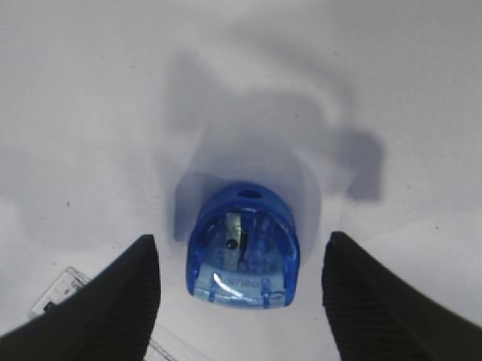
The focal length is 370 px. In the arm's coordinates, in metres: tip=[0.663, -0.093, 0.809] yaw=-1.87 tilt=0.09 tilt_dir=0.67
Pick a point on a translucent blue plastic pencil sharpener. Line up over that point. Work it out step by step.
Translucent blue plastic pencil sharpener: pixel (242, 255)
Going straight down, the gripper lands at: (238, 243)
Error right in the image ≈ 0.001 m
Error up in the image ≈ -0.003 m
Image right, in the arm's axes = (cos(yaw), sin(yaw)) = (cos(-1.87), sin(-1.87)) = (-0.295, -0.956)
Image up, in the arm's axes = (-sin(yaw), cos(yaw)) = (0.956, -0.295)
Move = error right × image right + error up × image up = 0.001 × (-0.295, -0.956) + (-0.003) × (0.956, -0.295) = (-0.003, 0.000) m
New position = tip + move = (0.663, -0.093) + (-0.003, 0.000) = (0.660, -0.093) m
Distance to move = √((-0.003)² + 0.000²) = 0.003 m
Already lined up (within 0.02 m)? 0.003 < 0.02, so yes
